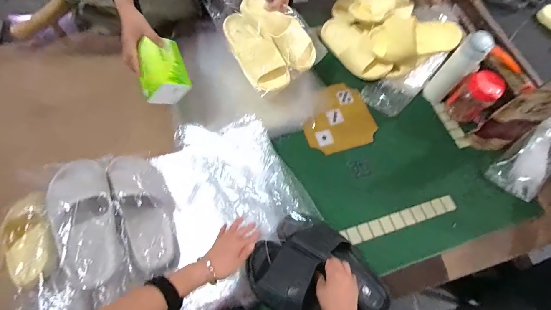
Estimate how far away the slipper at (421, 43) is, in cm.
83.4
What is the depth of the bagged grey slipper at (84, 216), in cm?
59.1
